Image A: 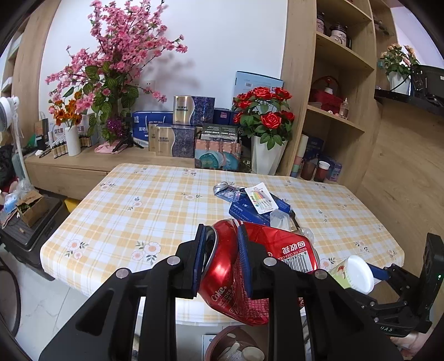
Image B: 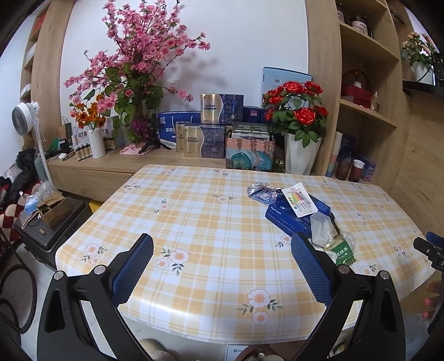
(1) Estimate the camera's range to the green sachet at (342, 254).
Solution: The camera is 27.8 centimeters from the green sachet at (342, 254).
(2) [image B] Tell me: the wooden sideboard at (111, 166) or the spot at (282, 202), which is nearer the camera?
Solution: the spot at (282, 202)
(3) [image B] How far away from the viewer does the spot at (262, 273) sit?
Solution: Its depth is about 28.3 centimeters.
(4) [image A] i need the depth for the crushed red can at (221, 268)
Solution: I'd estimate 9.0 centimeters.
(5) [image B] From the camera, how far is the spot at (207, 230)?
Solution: About 38.3 centimeters.
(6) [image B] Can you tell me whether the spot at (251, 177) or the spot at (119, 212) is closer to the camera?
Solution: The spot at (119, 212), it seems.
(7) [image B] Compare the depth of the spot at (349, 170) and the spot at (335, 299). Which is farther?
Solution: It's the spot at (349, 170).
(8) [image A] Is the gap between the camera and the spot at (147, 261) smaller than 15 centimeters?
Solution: no
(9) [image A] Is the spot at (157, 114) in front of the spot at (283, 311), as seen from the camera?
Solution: no
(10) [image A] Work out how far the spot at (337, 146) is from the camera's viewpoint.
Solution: Around 89.4 centimeters.
